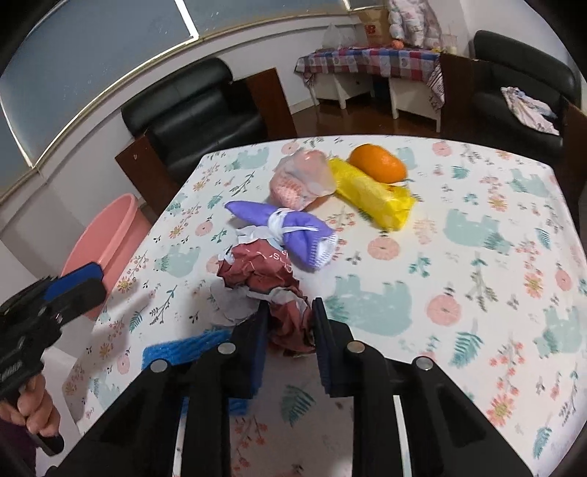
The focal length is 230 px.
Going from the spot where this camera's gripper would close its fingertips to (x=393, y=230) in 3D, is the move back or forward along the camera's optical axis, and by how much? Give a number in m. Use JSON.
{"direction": "forward", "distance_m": 0.029}

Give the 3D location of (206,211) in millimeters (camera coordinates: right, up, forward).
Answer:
(-99, 43, 248)

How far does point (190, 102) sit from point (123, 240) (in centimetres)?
137.6

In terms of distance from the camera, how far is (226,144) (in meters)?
0.98

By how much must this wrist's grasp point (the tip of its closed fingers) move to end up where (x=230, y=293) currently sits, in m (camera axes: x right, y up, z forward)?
(-0.040, 0.008, 0.010)

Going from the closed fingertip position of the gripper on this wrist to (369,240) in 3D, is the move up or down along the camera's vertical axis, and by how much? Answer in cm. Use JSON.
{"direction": "up", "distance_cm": 4.3}

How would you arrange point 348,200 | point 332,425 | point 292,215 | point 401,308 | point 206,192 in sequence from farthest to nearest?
point 206,192, point 348,200, point 292,215, point 401,308, point 332,425

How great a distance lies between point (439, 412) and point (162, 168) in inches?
45.06

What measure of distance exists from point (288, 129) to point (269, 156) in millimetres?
1001

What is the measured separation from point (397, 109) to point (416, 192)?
5.131ft

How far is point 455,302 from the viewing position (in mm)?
111

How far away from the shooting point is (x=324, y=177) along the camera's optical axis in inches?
6.21

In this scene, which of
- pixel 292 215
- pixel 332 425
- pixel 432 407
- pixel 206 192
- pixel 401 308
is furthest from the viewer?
pixel 206 192

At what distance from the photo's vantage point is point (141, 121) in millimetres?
1034

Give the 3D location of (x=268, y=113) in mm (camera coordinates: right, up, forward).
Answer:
(-122, 697, 1005)

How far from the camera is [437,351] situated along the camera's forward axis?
0.323 feet

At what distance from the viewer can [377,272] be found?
14.3cm

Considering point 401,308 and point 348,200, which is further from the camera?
point 348,200

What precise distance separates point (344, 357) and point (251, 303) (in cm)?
7.1

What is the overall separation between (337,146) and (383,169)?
0.08 metres

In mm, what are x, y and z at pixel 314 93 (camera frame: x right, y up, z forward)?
(206, 1448, 1739)

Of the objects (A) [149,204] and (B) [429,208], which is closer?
(B) [429,208]

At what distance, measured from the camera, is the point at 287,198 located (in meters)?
0.17

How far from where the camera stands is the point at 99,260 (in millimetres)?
194

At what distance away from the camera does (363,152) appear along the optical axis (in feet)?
0.62

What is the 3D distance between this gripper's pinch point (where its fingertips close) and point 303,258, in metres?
0.04

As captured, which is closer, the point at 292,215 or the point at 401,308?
the point at 401,308
